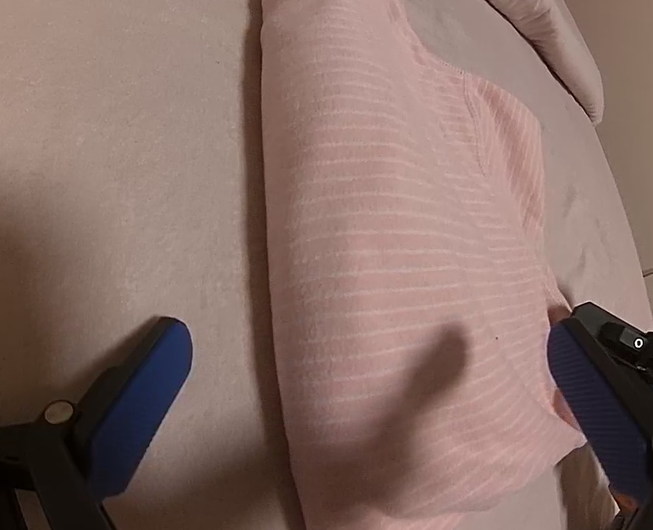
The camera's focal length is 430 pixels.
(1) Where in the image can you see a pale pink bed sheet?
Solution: (26, 59)
